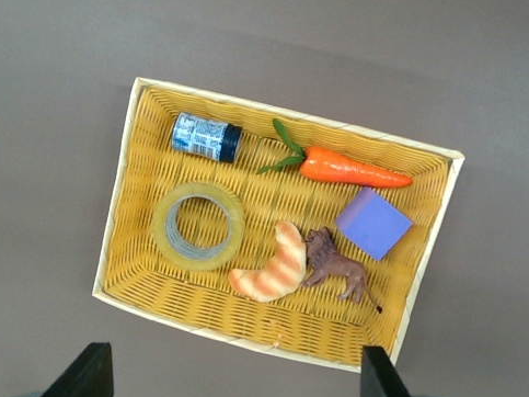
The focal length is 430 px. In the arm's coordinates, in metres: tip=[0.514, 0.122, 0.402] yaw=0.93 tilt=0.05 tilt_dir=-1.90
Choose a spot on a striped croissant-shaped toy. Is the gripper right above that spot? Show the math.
Striped croissant-shaped toy: at (279, 279)
Spot straight below the gripper: (272, 206)
Error right in the image ≈ 0.009 m
Error up in the image ≈ -0.088 m
Image right, in the arm's axes = (cos(yaw), sin(yaw)) = (cos(0.93), sin(0.93)) = (0.598, 0.802)
Image up, in the arm's axes = (-sin(yaw), cos(yaw)) = (-0.802, 0.598)
Move = error right × image right + error up × image up = 0.009 × (0.598, 0.802) + (-0.088) × (-0.802, 0.598) = (0.076, -0.045) m
Goal = tip + move = (0.514, 0.122) + (0.076, -0.045) = (0.590, 0.077) m
Length of the move = √(0.076² + (-0.045)²) = 0.088 m
Lined up (within 0.02 m)? 0.088 ≥ 0.02, so no
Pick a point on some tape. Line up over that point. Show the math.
Tape: at (192, 257)
Spot straight below the gripper: (272, 206)
Error right in the image ≈ -0.100 m
Error up in the image ≈ -0.056 m
Image right, in the arm's axes = (cos(yaw), sin(yaw)) = (cos(0.93), sin(0.93)) = (0.598, 0.802)
Image up, in the arm's axes = (-sin(yaw), cos(yaw)) = (-0.802, 0.598)
Move = error right × image right + error up × image up = -0.100 × (0.598, 0.802) + (-0.056) × (-0.802, 0.598) = (-0.015, -0.114) m
Goal = tip + move = (0.514, 0.122) + (-0.015, -0.114) = (0.499, 0.008) m
Length of the move = √((-0.015)² + (-0.114)²) = 0.115 m
Already lined up (within 0.02 m)? 0.115 ≥ 0.02, so no
